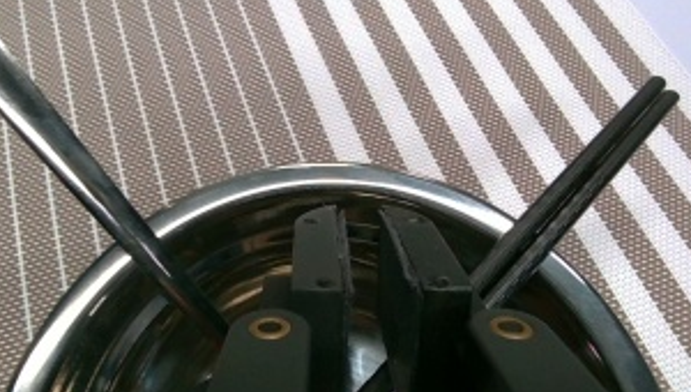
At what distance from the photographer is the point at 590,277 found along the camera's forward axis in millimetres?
170

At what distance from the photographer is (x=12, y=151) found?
0.177m

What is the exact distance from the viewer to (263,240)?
109 millimetres

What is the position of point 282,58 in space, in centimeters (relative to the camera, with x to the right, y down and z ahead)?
(-2.6, -5.6, 20.4)

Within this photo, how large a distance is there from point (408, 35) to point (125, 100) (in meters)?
0.118

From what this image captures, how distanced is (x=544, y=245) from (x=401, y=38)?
140 millimetres

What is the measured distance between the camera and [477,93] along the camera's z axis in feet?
0.663

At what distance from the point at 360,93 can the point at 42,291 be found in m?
0.134

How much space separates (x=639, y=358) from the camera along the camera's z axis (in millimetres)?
89

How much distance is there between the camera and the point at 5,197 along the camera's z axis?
0.169 meters

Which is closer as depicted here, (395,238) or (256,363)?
(256,363)

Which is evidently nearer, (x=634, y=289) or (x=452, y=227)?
(x=452, y=227)

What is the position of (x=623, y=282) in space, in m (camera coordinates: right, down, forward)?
(0.092, 0.029, 0.170)

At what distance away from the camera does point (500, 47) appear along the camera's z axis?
214mm

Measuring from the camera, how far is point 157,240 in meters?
0.110

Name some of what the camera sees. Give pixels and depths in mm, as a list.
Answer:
- steel bowl (208, 206): 116 mm
- metal handle (35, 118): 99 mm

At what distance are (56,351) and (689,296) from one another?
187 mm

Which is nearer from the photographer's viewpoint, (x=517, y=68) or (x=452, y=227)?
(x=452, y=227)
